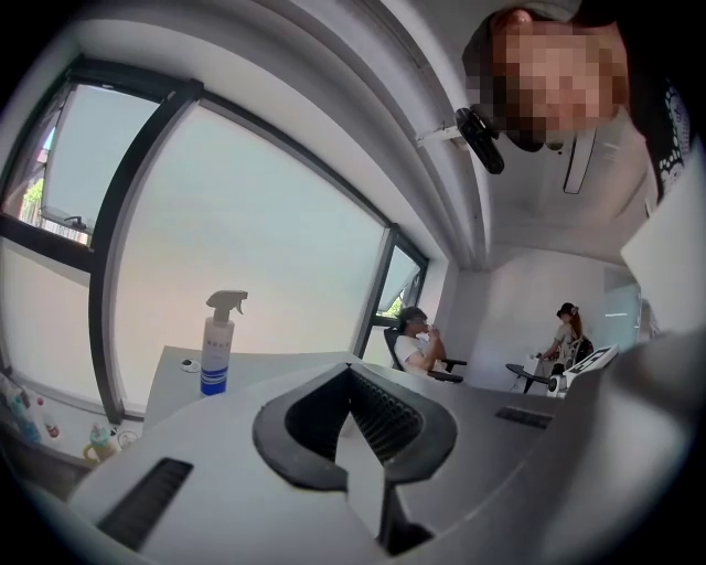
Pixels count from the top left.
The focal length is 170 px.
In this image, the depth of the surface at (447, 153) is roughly seventy-four centimetres.
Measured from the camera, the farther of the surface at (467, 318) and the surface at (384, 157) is the surface at (467, 318).
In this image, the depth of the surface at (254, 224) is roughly seventy-five centimetres.
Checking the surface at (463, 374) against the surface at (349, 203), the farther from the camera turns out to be the surface at (463, 374).
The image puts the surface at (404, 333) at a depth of one hundred thirty-nine centimetres.
